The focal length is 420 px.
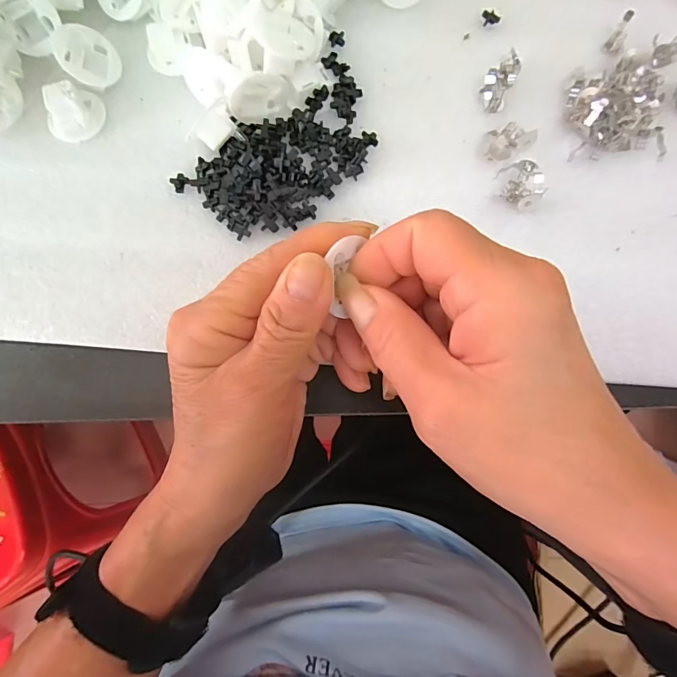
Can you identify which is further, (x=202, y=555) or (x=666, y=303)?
(x=666, y=303)

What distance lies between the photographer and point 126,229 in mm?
233

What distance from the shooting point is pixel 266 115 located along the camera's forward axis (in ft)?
0.775

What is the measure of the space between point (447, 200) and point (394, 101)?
6.6 centimetres

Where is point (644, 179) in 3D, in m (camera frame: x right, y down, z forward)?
(0.168, -0.087, 0.229)

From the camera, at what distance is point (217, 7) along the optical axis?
0.212 meters

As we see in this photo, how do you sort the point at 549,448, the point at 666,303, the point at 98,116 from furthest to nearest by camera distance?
the point at 98,116
the point at 666,303
the point at 549,448

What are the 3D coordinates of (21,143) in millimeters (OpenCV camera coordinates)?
(-185, -114, 243)

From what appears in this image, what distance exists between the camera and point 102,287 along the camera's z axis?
0.226 meters

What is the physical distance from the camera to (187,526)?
16.8 cm

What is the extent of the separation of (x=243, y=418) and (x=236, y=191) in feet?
0.447

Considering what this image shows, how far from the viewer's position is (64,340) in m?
0.224

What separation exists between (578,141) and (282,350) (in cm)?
20.9

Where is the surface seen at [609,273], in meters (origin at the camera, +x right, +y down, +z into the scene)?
(0.143, -0.034, 0.221)

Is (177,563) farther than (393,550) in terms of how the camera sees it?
No

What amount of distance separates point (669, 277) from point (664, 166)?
0.208ft

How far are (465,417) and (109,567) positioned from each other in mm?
161

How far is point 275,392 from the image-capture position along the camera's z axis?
15.7 cm

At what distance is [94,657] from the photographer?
179 mm

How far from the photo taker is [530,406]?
120mm

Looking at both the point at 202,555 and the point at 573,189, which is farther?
the point at 573,189

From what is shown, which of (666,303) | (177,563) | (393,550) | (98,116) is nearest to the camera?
(177,563)

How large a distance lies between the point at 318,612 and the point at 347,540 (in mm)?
66
